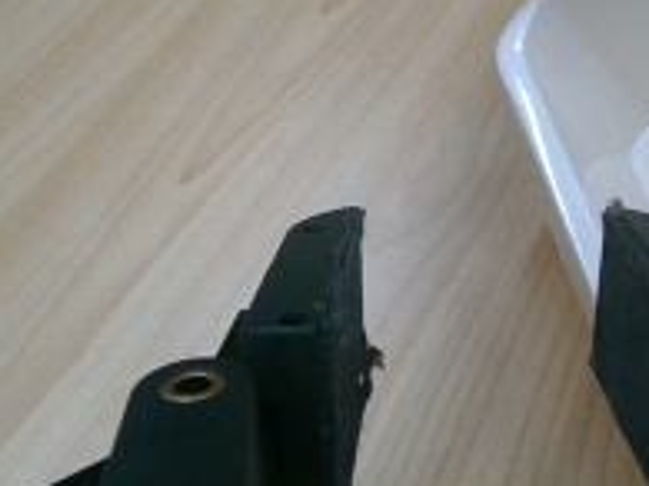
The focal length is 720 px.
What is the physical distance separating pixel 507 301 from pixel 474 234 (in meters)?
0.02

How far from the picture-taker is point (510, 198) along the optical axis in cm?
20.3

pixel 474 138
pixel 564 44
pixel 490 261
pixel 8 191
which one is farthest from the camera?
pixel 8 191

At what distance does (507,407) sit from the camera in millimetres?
173

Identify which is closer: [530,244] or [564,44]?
[564,44]

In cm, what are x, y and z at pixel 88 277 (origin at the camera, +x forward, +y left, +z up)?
(21.6, 6.6, -1.0)

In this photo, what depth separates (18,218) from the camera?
0.23 metres

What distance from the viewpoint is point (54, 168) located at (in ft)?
0.79

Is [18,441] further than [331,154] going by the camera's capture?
No

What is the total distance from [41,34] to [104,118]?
0.164 feet

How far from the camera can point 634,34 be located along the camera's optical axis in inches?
7.00

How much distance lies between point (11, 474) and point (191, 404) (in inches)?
5.45

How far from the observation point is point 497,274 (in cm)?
19.2

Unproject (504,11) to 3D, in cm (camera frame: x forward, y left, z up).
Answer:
(23.9, -6.1, 7.7)

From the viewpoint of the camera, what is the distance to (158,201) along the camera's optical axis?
225mm

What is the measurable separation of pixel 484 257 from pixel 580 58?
5.8 centimetres

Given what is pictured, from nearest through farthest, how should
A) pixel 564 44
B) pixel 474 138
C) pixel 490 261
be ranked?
pixel 564 44
pixel 490 261
pixel 474 138

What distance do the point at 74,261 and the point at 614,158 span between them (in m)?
0.16

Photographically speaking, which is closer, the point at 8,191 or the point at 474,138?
the point at 474,138

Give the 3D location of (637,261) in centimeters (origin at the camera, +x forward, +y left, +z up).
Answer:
(9.3, -4.3, -0.2)

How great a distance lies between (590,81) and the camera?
7.21 inches

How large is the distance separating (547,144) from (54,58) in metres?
0.19

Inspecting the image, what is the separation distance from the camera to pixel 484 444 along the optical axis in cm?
17.0
